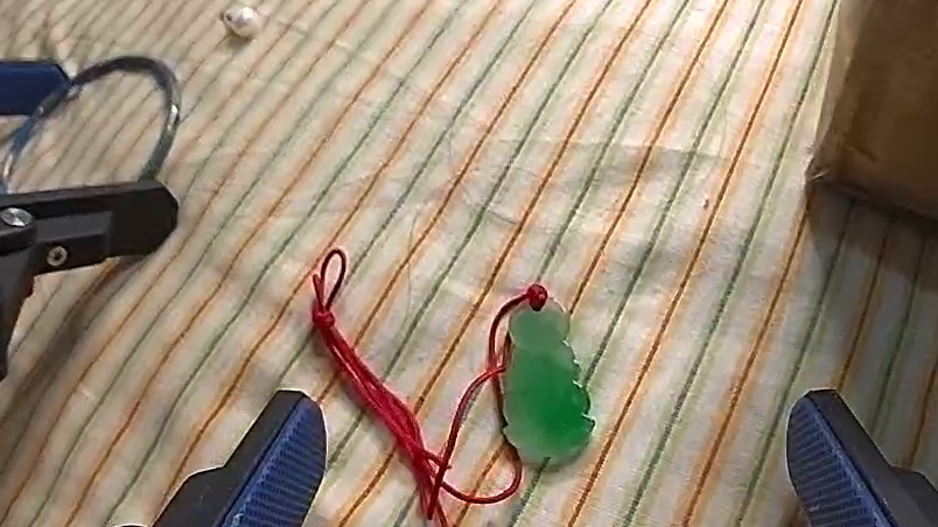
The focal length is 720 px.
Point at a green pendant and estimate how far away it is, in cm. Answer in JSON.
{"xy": [547, 402], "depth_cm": 12.9}
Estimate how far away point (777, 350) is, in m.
0.13
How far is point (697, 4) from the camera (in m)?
0.18
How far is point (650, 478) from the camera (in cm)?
12.3
